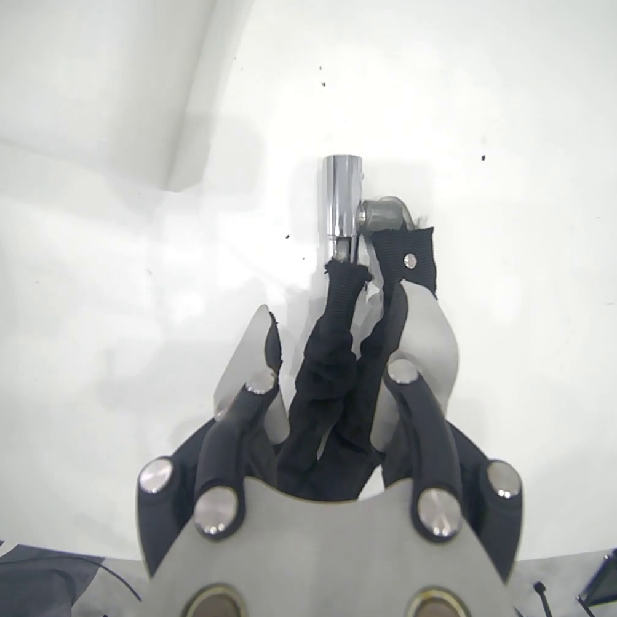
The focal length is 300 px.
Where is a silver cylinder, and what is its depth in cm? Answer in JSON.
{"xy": [342, 172], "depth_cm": 12.8}
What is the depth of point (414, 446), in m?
0.068
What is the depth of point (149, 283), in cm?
14.5
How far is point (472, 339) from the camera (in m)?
0.172
